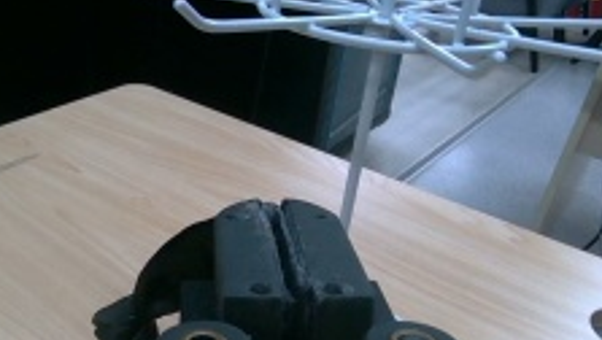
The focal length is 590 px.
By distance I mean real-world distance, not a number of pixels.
Measured point to point, the point at (549, 136) and the point at (516, 103) are 0.33 metres apart.
Measured point to point, the point at (174, 230) and the point at (346, 306) are 0.38 metres apart.
Measured point to point, the point at (49, 190) and the point at (452, 190) are 1.64 metres apart.
Seen from the camera, the point at (516, 103) lies further off than the point at (452, 190) by about 0.78 metres.
From where the picture was taken, the point at (549, 136) is about 2.45 metres away.
